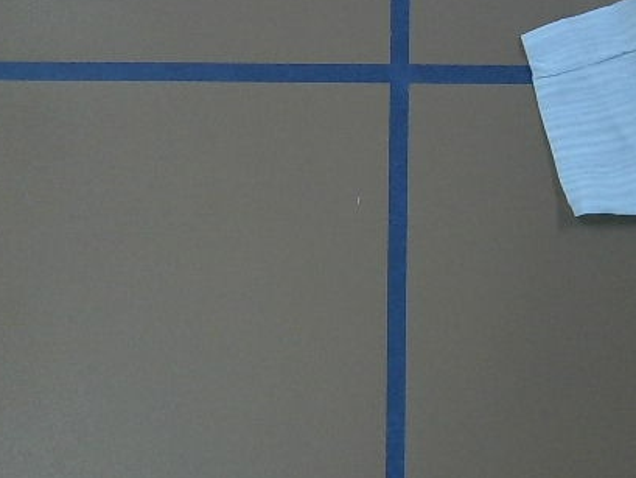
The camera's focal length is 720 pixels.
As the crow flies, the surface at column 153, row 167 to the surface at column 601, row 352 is 25 cm.
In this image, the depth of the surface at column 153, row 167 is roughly 38 cm.
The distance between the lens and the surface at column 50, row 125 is 39 cm.
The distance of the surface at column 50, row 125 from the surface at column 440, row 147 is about 21 cm.
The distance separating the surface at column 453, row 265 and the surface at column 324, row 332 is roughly 8 cm.
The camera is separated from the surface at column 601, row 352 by 37 cm.
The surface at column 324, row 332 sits 38 cm from the camera.
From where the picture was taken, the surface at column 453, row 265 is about 38 cm away.
